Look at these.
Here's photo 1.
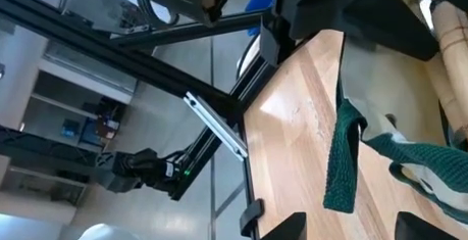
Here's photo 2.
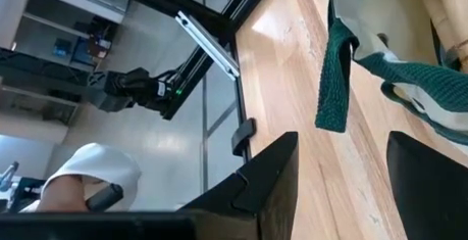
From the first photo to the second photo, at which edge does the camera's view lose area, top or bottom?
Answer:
top
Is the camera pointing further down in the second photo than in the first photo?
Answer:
yes
